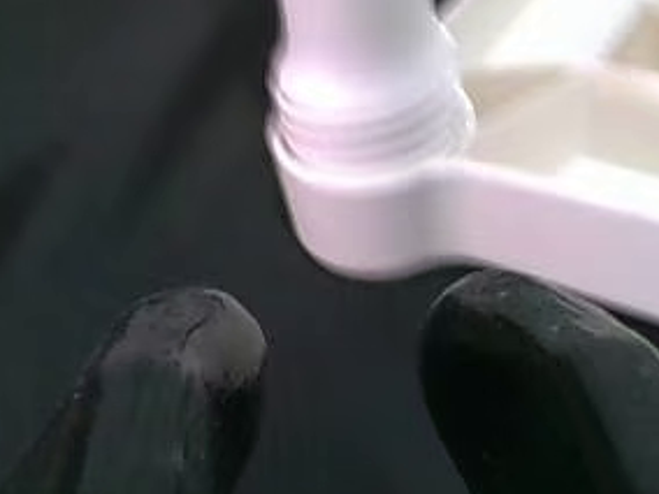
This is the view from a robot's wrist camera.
In camera coordinates, point 154,142 has a depth of 296 mm.
Between point 592,471 and point 518,5, the lens is nearest to point 592,471.
The distance between the lens and point 555,332 is 80 mm.
As for point 469,335 and point 22,474, the farther away is point 469,335.
The camera is separated from point 546,311 by 83 mm.
The segment joining point 22,474 and point 546,311 has a length of 45 mm.
